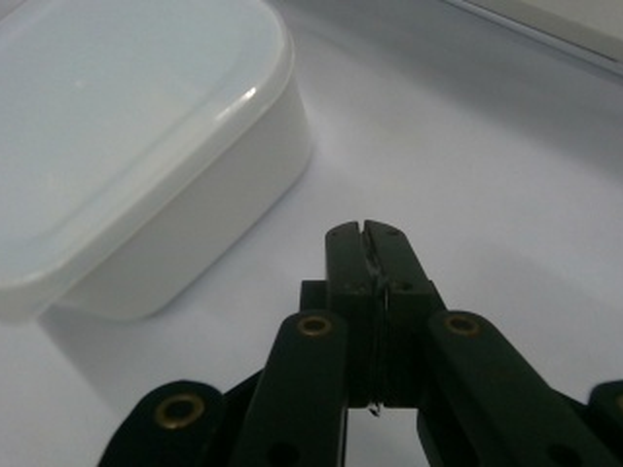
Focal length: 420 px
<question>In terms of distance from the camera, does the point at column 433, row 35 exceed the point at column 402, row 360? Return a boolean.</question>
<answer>True</answer>
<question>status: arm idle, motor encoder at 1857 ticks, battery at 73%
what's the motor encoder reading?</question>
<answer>1857 ticks</answer>
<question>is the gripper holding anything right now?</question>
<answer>no, its jaws are closed and don't seem to be holding anything.</answer>
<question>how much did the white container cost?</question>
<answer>i can't tell its price from the photo.</answer>
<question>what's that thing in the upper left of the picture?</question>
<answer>a white container with a lid</answer>
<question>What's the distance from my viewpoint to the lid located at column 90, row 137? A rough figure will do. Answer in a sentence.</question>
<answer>The range from the camera to the lid located at column 90, row 137 is 5 inches.</answer>
